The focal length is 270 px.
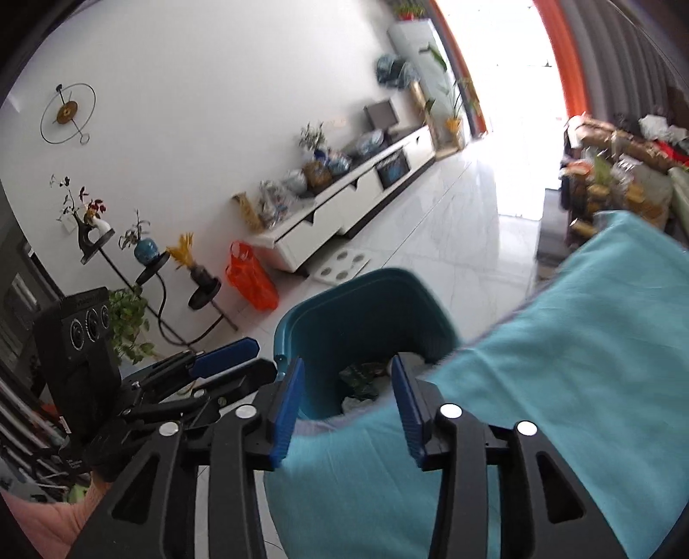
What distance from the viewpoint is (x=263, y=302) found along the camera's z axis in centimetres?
157.1

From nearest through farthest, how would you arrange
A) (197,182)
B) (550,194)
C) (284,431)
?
(284,431) → (550,194) → (197,182)

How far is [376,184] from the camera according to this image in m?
1.921

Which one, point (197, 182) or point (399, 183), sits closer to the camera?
point (197, 182)

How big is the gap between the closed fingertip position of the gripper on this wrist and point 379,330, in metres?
0.277

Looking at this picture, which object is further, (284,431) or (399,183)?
(399,183)

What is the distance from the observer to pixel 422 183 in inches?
85.77

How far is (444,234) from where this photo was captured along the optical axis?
1536 mm

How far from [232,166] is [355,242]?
3.322 ft

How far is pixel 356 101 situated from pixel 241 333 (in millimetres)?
2232

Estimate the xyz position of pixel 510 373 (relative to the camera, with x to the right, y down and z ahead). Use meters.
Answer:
(0.106, 0.048, 0.143)

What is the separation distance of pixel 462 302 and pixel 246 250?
1.235 meters

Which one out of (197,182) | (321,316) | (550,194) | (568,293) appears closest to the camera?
(568,293)

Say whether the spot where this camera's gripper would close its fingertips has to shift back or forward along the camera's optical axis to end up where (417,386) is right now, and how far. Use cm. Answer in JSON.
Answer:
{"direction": "back", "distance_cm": 3.7}

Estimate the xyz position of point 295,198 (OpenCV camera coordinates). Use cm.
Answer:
(-34.0, -66.0, 165.2)

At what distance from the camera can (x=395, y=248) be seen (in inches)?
63.24

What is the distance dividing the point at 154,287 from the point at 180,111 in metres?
1.141

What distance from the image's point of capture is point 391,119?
2.223 m

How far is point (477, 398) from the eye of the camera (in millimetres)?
144

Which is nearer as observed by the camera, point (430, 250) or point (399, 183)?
point (430, 250)

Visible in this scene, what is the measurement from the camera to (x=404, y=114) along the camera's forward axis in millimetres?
2413

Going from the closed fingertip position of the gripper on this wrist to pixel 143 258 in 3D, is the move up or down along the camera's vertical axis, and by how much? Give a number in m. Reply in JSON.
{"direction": "up", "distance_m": 0.232}

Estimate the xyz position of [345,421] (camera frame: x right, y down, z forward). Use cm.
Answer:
(-0.1, 9.0, 18.1)

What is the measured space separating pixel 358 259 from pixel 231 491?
1.654m

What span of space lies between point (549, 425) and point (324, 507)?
144 millimetres

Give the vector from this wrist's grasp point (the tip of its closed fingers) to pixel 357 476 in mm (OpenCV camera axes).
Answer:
(5, 73, 8)

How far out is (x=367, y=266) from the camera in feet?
5.181
